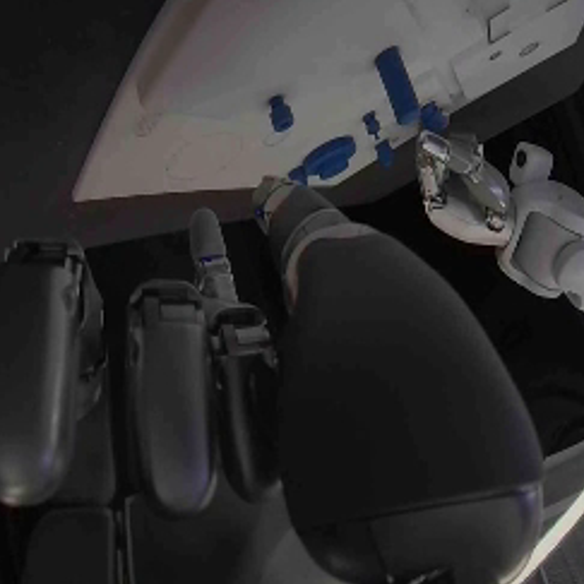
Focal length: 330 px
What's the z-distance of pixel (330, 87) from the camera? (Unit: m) 0.184
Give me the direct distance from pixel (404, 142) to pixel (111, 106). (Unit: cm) 41.4
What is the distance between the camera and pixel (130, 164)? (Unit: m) 0.195
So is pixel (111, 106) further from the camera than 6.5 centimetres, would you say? yep
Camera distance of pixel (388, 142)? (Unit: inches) 14.9
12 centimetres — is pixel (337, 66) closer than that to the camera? nope
